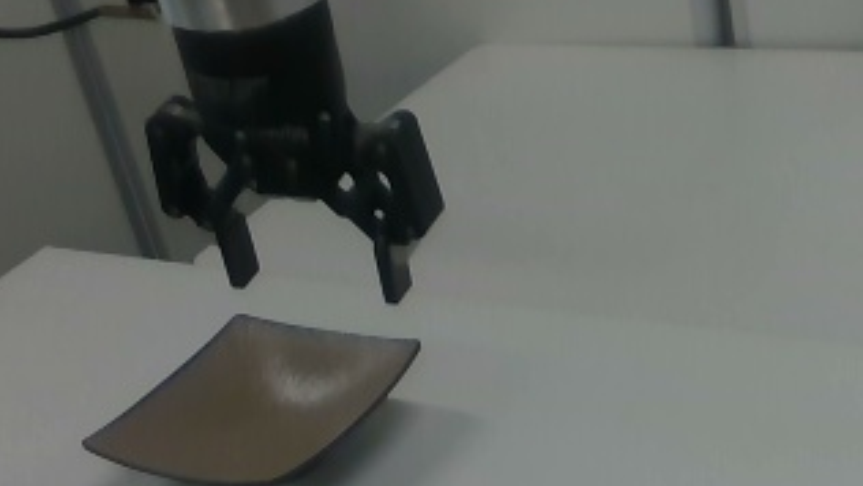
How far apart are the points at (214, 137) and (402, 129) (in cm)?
10.1
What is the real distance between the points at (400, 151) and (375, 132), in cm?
1.6
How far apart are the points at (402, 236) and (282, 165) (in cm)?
7.0
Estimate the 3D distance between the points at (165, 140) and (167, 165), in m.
0.015
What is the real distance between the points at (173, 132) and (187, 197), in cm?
4.1
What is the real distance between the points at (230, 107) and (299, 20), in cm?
5.3
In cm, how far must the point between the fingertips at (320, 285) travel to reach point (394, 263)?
5.7
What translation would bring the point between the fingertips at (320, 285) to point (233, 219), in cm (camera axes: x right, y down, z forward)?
-4.6, -3.5, -0.7
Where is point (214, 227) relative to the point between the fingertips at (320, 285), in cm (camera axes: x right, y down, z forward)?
-5.3, -2.9, -1.8
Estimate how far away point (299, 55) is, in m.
0.780
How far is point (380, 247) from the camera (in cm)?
84.8
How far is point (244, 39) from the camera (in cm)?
77.4
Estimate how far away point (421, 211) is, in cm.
83.6
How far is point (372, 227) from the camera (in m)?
0.840
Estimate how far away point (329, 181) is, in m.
0.826
